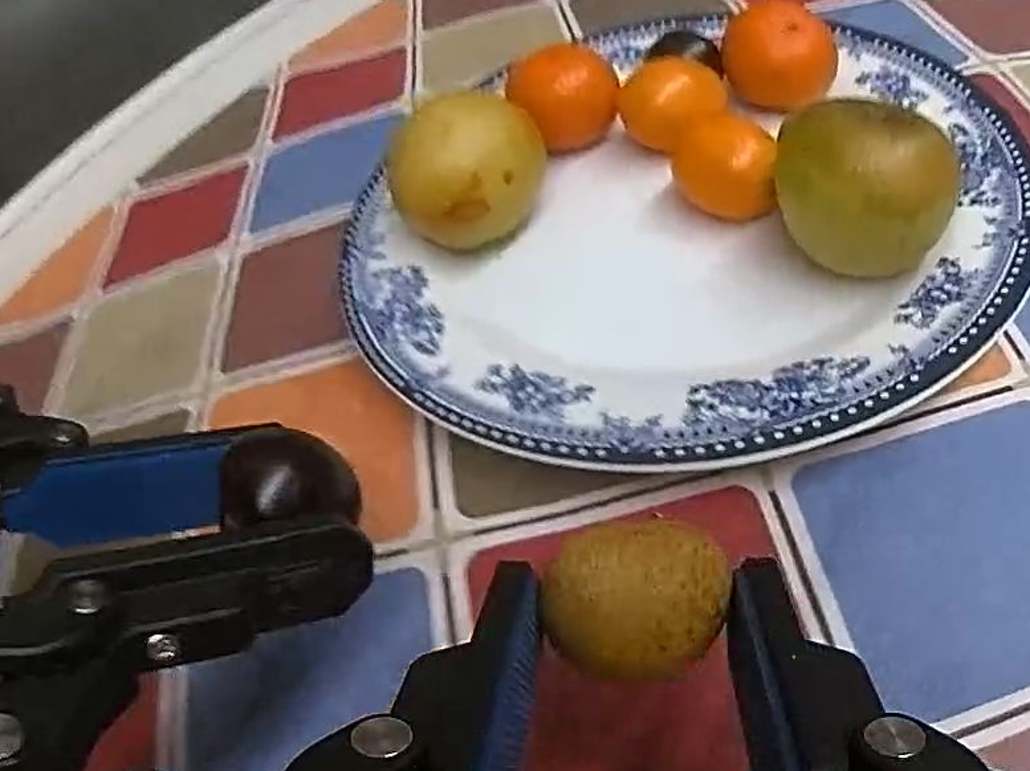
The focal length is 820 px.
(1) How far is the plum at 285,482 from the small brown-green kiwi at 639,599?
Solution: 0.064 m
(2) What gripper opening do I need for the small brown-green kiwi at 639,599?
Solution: 0.025 m
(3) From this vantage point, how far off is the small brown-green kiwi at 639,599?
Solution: 0.101 m
